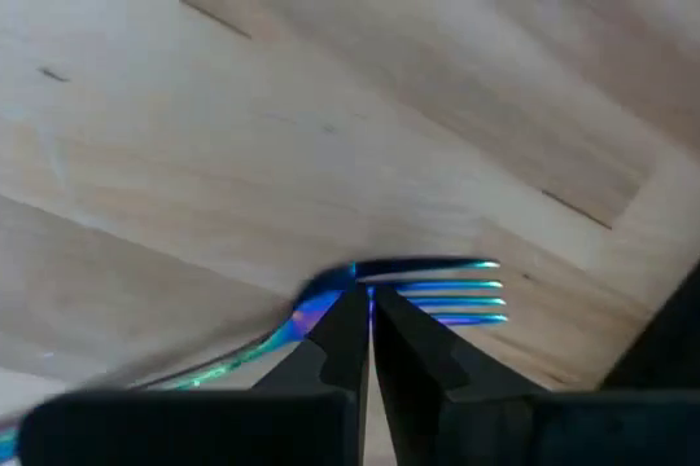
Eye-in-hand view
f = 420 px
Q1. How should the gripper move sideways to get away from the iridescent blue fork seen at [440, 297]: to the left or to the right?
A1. left

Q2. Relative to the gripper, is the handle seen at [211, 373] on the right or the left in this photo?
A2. left

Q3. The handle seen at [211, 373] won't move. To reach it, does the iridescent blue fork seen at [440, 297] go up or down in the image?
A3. down

